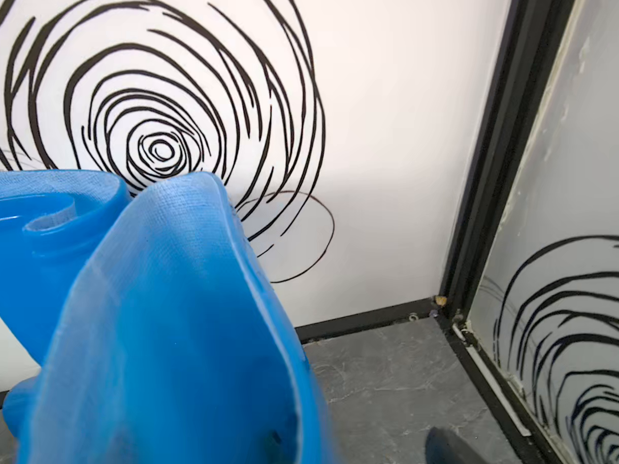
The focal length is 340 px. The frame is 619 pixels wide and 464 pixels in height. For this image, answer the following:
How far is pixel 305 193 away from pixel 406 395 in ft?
0.73

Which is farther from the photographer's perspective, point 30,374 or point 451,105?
point 30,374

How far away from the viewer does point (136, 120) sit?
27.9cm

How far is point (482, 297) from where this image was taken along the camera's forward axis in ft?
1.44

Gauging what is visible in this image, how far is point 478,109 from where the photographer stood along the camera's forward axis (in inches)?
13.38

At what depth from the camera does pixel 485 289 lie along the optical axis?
432 mm

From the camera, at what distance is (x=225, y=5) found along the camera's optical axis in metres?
0.25

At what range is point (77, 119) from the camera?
26.9 cm

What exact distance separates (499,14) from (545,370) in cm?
30.8

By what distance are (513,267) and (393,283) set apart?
5.06 inches

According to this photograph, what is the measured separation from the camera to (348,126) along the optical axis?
0.32m

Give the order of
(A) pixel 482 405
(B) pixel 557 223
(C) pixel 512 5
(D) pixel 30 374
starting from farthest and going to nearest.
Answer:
(D) pixel 30 374 → (A) pixel 482 405 → (B) pixel 557 223 → (C) pixel 512 5

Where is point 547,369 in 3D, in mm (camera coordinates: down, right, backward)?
(128, 232, -356)

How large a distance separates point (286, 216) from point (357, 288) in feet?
0.46

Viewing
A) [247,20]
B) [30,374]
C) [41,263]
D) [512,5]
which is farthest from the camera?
[30,374]

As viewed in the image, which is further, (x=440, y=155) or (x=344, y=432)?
(x=440, y=155)

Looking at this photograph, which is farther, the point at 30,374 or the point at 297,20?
the point at 30,374

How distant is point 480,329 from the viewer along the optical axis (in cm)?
45.4

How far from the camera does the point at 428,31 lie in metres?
0.29

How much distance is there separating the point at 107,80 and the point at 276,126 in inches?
5.50

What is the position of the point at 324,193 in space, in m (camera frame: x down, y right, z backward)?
(-0.036, 0.012, -0.356)

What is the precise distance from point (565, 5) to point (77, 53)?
35.9cm

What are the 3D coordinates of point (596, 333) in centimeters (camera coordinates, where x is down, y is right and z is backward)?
(7.9, 23.1, -30.0)
